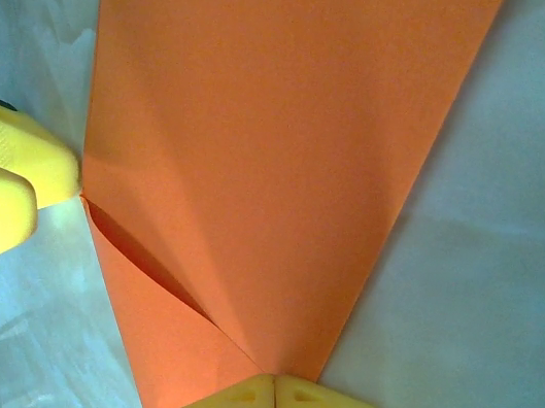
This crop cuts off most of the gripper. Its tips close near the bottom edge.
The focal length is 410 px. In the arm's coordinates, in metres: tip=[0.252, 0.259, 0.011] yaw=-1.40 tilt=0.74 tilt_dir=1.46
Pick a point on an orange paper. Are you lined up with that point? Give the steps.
Orange paper: pixel (265, 125)
Going straight down, the gripper lands at: (279, 392)
Gap right in the image ≈ -0.003 m
Gap up in the image ≈ 0.060 m
Image right, in the arm's axes = (cos(yaw), sin(yaw)) = (cos(-1.40), sin(-1.40)) = (0.170, -0.985)
Image up, in the arm's axes = (-sin(yaw), cos(yaw)) = (0.985, 0.170)
Move = gap right × image right + gap up × image up = -0.003 × (0.170, -0.985) + 0.060 × (0.985, 0.170) = (0.059, 0.013) m
New position = tip + move = (0.252, 0.259) + (0.059, 0.013) = (0.311, 0.272) m
Length of the move = √(0.059² + 0.013²) = 0.060 m
Lined up (within 0.02 m)? 0.060 ≥ 0.02, so no
